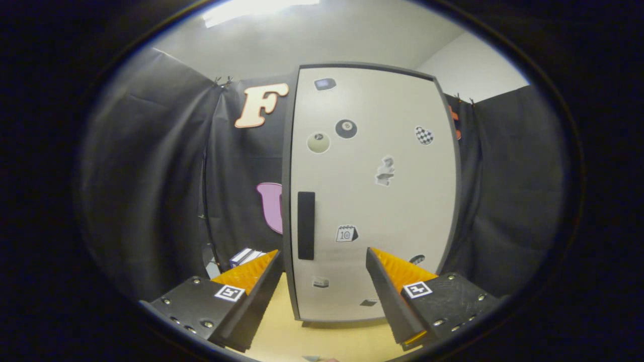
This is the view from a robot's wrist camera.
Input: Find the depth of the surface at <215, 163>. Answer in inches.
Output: around 29.8 inches
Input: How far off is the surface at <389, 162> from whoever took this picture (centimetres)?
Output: around 29.0 centimetres
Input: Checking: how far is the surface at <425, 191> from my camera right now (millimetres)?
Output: around 290 millimetres
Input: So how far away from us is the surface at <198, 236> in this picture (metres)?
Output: around 0.736 metres
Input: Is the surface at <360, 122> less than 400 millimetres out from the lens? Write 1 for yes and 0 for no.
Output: 1
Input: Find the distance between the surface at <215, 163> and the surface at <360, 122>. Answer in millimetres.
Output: around 821 millimetres
